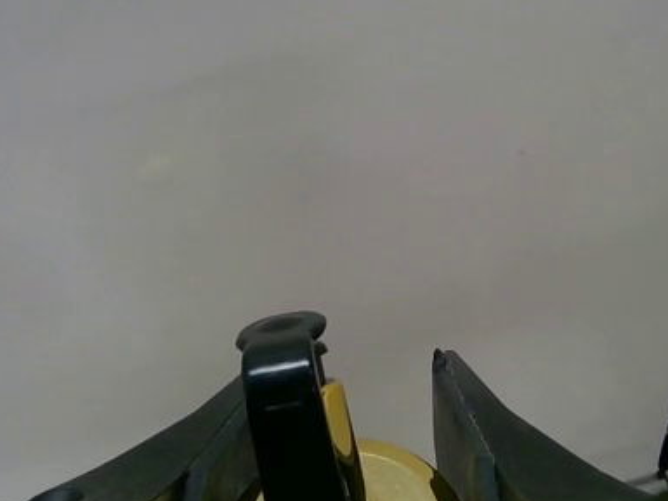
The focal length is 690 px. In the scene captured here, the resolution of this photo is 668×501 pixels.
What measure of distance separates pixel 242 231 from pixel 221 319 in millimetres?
59

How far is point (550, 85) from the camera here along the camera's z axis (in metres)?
0.29

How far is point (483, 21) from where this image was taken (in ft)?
0.88

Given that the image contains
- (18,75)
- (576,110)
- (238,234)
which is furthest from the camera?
(238,234)

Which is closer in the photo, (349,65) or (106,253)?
(349,65)

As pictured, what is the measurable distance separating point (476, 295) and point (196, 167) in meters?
0.17

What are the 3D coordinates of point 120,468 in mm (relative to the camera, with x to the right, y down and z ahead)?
(-27, 28, 87)

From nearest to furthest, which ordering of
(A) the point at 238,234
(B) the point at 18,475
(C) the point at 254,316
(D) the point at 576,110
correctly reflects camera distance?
(D) the point at 576,110, (A) the point at 238,234, (C) the point at 254,316, (B) the point at 18,475

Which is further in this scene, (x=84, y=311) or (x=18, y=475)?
(x=18, y=475)

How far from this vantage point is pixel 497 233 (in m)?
0.34

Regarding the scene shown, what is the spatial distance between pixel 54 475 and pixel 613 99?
0.38 metres

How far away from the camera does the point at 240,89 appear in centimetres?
27.6

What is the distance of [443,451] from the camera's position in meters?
0.11

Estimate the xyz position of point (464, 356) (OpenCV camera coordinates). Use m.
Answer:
(0.078, 0.063, 0.403)

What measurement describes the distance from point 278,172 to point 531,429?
0.22 meters

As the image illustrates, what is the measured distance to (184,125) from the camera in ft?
0.93

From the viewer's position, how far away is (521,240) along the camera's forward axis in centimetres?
34.6

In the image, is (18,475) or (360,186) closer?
(360,186)

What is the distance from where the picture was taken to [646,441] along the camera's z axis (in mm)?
503

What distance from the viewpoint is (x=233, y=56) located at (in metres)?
0.27

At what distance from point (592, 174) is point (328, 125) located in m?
0.13

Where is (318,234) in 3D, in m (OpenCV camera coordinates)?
(-0.007, -0.007, 0.328)

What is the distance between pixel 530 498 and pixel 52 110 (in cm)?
25.4
